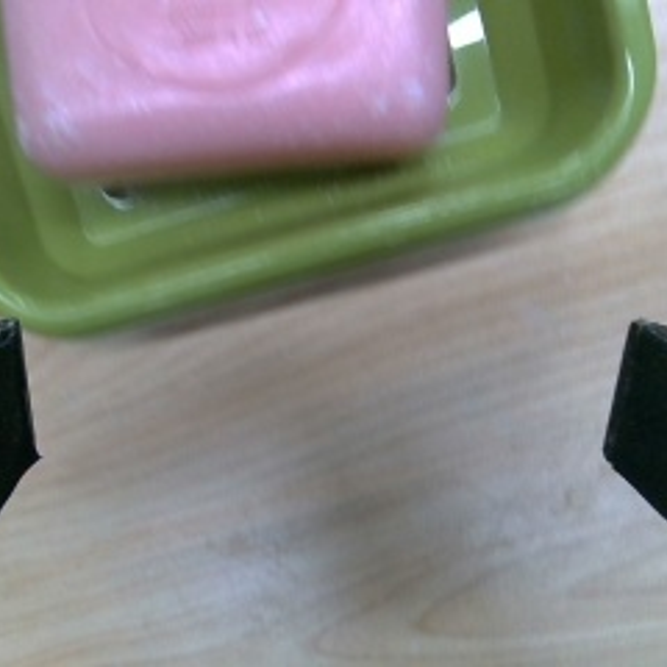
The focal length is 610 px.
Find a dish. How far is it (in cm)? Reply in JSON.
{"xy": [293, 265], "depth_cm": 10.8}
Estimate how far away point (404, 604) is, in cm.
15.6
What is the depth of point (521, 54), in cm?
12.3
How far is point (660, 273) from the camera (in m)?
0.136
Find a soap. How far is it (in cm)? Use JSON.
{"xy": [223, 70], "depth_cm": 9.9}
